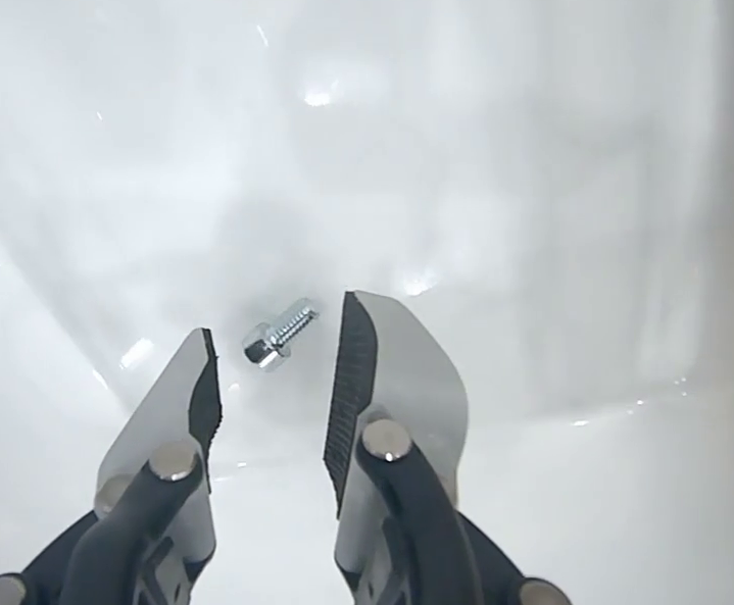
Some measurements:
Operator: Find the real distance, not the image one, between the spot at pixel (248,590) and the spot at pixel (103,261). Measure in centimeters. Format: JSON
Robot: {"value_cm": 17.7}
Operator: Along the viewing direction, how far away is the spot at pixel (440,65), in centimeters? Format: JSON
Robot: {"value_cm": 10.7}
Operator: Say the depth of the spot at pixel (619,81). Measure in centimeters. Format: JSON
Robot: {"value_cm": 11.0}
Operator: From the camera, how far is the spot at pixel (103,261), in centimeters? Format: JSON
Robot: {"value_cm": 12.9}
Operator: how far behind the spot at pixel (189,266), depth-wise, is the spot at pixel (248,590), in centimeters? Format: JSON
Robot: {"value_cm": 9.2}
